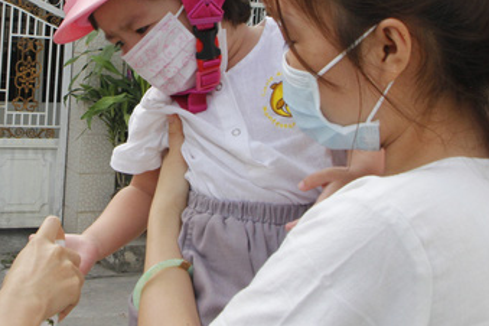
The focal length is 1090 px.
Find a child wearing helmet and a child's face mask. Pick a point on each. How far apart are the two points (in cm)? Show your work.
Child wearing helmet: pixel (189, 77), depth ≈ 128.3 cm
Child's face mask: pixel (166, 56), depth ≈ 127.9 cm
Offset across the image ≈ 3.6 cm
Depth offset = 128.3 - 127.9 = 0.4 cm
Distance = √(offset across the image² + depth offset²) = √(3.6² + 0.4²) = 3.6 cm
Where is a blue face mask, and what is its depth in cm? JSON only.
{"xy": [312, 108], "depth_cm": 104.2}
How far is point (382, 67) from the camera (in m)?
0.977
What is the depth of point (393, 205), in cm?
90.8
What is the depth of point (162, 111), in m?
1.331
